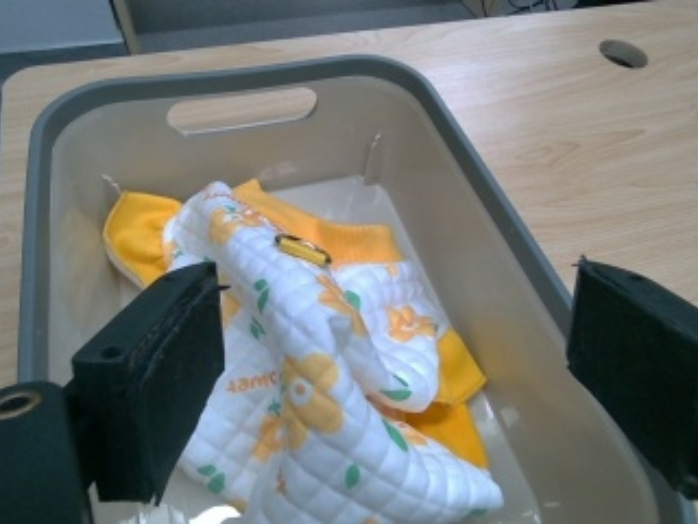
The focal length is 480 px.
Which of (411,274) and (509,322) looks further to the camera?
(411,274)

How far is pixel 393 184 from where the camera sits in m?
0.311

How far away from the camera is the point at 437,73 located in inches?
16.41

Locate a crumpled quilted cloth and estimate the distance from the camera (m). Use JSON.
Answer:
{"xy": [321, 372], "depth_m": 0.152}

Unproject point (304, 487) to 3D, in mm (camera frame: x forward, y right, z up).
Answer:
(149, -14, -72)

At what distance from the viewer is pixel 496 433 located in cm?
23.6

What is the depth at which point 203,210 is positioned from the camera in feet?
0.771

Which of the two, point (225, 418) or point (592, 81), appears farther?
point (592, 81)

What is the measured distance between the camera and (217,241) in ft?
0.706

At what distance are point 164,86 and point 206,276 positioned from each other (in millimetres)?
184

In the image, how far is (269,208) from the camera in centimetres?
25.4

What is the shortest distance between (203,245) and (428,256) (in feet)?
0.419

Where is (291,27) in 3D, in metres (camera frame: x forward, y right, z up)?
(1.447, -0.178, 0.719)

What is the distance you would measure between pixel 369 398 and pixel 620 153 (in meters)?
0.314

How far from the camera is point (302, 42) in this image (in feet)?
1.408

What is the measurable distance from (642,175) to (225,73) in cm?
31.7

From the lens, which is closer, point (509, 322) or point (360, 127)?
point (509, 322)

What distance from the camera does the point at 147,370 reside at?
0.220 feet
